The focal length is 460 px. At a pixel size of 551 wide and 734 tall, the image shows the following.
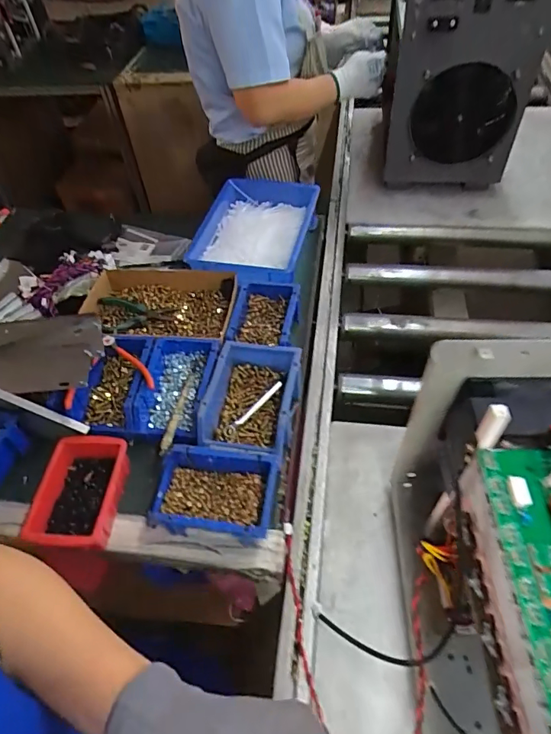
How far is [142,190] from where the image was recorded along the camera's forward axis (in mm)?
2144

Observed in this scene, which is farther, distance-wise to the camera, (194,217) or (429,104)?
(194,217)

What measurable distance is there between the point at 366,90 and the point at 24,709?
1130 millimetres

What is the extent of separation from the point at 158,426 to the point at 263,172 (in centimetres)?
74.6

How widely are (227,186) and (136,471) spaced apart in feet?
2.157

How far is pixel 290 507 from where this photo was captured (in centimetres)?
65.1

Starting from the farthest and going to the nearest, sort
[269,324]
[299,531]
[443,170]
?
[443,170], [269,324], [299,531]

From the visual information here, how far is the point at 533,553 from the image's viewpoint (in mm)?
353

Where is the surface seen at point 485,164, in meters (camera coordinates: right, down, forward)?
(0.451, -0.434, 0.994)

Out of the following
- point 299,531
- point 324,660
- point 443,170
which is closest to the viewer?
point 324,660

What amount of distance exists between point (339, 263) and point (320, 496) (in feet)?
1.696

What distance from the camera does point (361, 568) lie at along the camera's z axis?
0.599 m

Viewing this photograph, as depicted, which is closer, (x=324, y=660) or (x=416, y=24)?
(x=324, y=660)

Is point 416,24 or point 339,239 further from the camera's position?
point 339,239

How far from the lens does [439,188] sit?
1.060 metres

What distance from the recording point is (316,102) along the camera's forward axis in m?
1.002

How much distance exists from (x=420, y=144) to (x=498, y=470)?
804mm

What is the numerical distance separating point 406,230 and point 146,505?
2.642 ft

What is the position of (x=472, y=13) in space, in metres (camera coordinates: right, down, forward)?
(0.332, -0.598, 0.783)

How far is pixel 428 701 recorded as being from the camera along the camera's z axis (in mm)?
475

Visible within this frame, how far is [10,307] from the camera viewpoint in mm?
874

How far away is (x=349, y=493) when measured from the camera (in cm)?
66.4

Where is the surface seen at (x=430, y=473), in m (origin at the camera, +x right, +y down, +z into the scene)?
(0.224, 0.154, 0.669)
